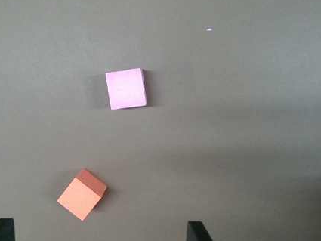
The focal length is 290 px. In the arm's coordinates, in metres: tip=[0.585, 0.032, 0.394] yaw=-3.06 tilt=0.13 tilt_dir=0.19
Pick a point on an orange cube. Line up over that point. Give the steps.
Orange cube: at (81, 195)
Spot straight below the gripper: (140, 136)
Gap right in the picture ~ -0.104 m
Gap up in the picture ~ -0.099 m
Picture right, in the arm's axes = (cos(yaw), sin(yaw)) = (cos(-3.06), sin(-3.06)) = (-0.997, -0.082)
Picture up, in the arm's axes = (-sin(yaw), cos(yaw)) = (0.082, -0.997)
Move = gap right * picture right + gap up * picture up = -0.104 * (-0.997, -0.082) + (-0.099) * (0.082, -0.997) = (0.096, 0.107) m
Goal = tip + move = (0.585, 0.032) + (0.096, 0.107) = (0.681, 0.139) m
Distance to move = sqrt(0.096**2 + 0.107**2) = 0.144 m
Lined up already (within 0.02 m)? 0.144 >= 0.02, so no
